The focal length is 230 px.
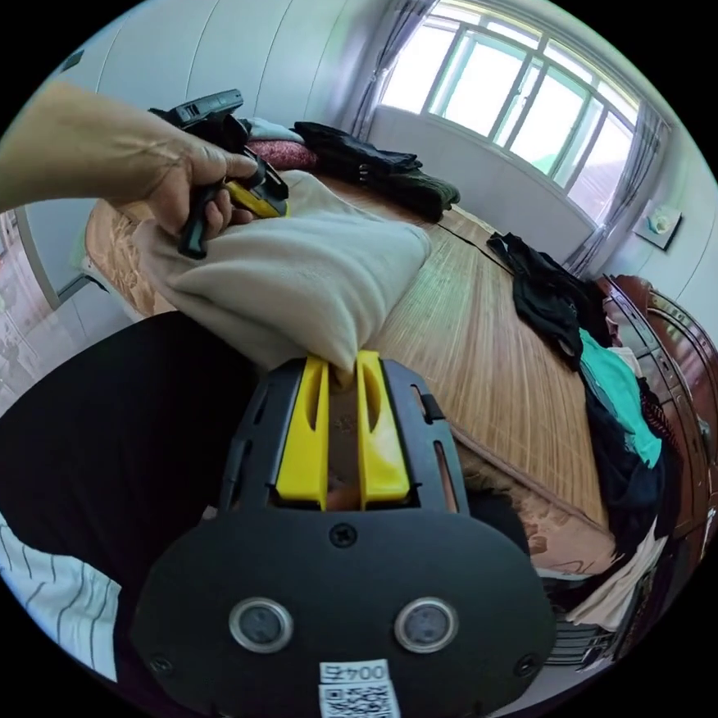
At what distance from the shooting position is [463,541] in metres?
0.04

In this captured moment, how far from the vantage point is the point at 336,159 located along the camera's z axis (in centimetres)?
69.1

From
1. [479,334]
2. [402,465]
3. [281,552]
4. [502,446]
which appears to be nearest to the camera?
[281,552]

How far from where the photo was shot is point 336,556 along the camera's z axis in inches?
1.56

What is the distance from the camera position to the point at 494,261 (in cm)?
72.7

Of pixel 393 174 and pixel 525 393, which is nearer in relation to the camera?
pixel 525 393

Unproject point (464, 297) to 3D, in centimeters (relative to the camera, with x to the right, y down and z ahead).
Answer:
(21.9, -12.7, 44.1)

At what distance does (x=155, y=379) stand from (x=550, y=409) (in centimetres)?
55.1

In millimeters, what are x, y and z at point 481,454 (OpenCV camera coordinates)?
(140, 107, 227)

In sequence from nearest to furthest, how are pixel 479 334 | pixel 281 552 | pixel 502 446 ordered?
pixel 281 552 → pixel 502 446 → pixel 479 334

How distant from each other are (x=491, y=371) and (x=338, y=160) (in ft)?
2.99

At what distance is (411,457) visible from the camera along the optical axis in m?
0.07

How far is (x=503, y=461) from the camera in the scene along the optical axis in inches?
9.08

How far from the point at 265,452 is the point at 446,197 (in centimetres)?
96.2

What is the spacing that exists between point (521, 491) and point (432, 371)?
20.5 cm

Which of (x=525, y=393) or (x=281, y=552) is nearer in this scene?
(x=281, y=552)

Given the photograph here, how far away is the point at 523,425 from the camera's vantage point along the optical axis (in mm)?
278

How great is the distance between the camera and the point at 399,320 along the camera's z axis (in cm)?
31.6

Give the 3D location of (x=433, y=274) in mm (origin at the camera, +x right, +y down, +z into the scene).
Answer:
(160, -178, 455)

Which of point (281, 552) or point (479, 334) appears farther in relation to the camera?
point (479, 334)

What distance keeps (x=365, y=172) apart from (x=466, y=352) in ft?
2.61

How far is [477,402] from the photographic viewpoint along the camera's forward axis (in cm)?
27.2

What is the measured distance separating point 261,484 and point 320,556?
1.14 inches
